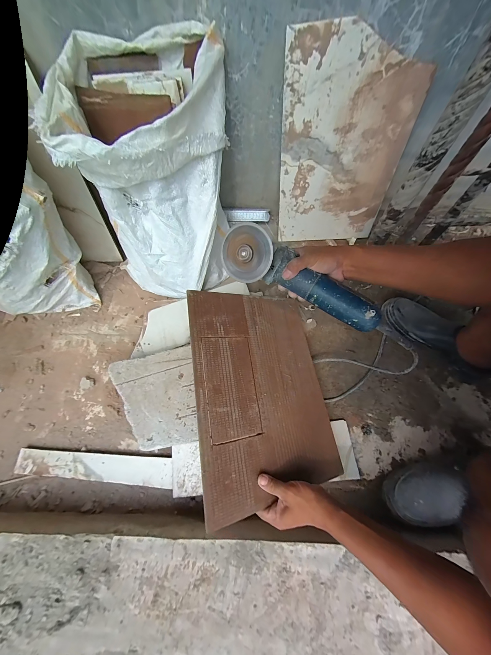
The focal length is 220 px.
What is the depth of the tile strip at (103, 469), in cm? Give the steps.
Endpoints: (17, 459), (172, 474)
Real span ≈ 35.1 cm
Span in the image = √((172 - 17)² + (474 - 459)²) = 156 px
Distance from the camera = focal length × real span / span in the image = 220 × 35.1 / 156 = 49.5 cm
